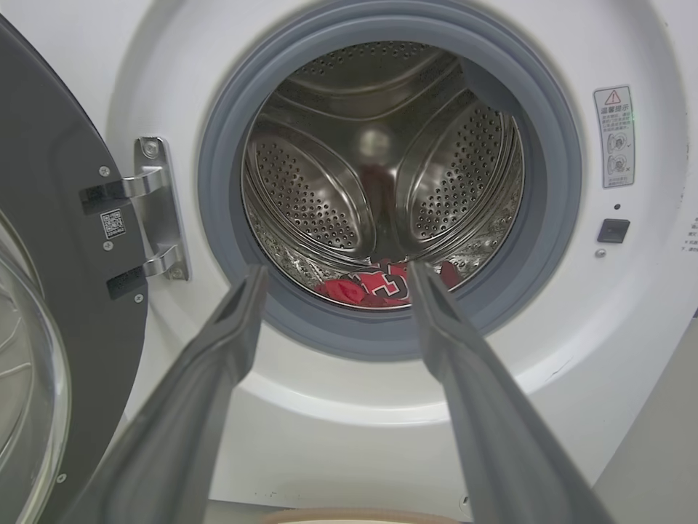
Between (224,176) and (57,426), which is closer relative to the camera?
(57,426)

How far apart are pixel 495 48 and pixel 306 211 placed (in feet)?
1.739

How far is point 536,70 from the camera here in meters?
0.264

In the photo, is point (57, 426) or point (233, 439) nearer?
point (57, 426)

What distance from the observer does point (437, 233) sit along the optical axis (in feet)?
2.468

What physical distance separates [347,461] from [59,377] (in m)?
0.375

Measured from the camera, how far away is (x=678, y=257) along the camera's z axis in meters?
0.309

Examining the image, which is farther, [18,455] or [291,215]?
[291,215]

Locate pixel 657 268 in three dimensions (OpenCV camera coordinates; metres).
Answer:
(0.274, 0.006, 0.316)

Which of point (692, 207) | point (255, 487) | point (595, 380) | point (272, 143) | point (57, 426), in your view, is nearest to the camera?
point (57, 426)

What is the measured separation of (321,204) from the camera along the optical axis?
73.7 cm

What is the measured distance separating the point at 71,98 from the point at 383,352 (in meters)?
0.354

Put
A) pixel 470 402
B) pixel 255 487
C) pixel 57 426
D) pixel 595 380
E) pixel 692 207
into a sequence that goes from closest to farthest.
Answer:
pixel 470 402 < pixel 57 426 < pixel 692 207 < pixel 595 380 < pixel 255 487

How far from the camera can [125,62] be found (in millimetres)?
270

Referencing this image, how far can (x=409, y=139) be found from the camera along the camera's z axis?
66.2cm

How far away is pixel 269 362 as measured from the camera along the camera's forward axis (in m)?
0.424

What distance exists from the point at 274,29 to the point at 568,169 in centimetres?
26.3

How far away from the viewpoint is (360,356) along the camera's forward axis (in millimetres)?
409

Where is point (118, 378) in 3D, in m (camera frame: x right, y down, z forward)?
(-0.202, 0.102, 0.313)

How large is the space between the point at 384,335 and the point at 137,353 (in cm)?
24.8

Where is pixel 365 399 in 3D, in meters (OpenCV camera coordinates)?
(0.019, 0.166, 0.440)

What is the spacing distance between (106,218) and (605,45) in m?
0.397

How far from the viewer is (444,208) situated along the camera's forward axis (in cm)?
72.7
